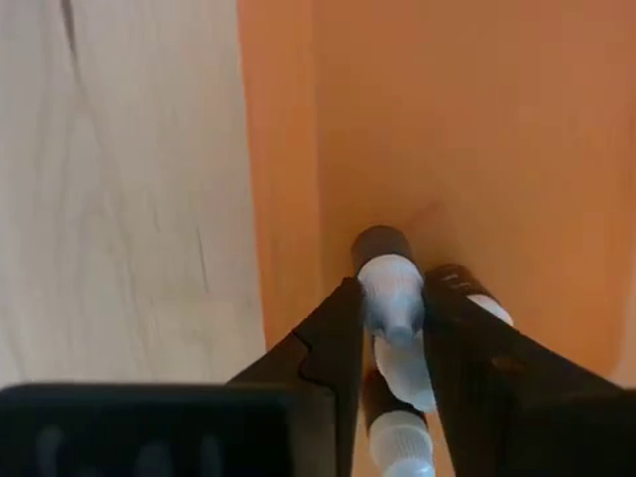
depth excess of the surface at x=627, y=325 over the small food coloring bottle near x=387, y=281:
0.05 metres
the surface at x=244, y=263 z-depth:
0.14 metres
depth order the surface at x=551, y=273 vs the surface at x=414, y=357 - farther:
the surface at x=551, y=273
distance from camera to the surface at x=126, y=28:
0.12 metres
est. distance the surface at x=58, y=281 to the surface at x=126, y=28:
0.08 metres
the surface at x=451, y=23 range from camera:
0.12 metres
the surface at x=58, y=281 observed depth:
0.14 metres
